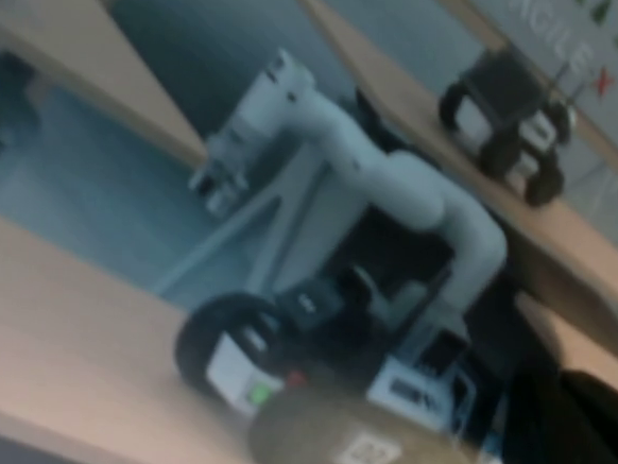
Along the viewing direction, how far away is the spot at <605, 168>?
0.125 meters
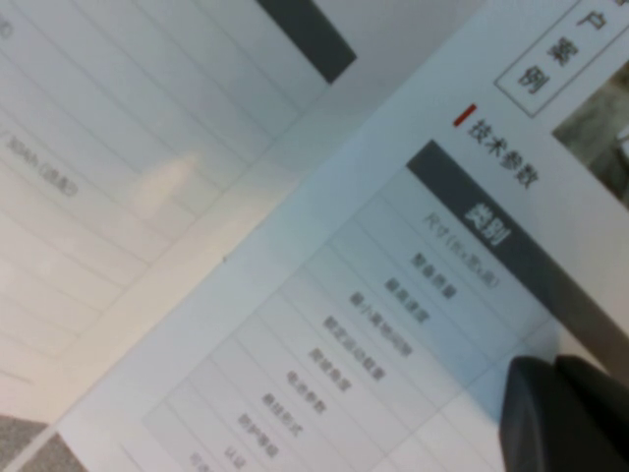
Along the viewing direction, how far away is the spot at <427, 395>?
0.127 meters
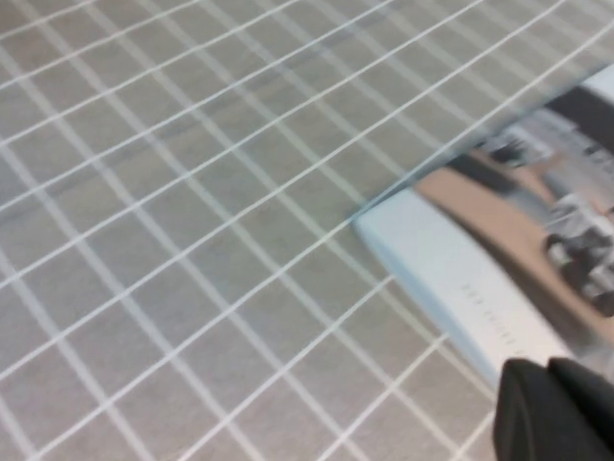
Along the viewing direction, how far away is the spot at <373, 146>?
0.424 meters
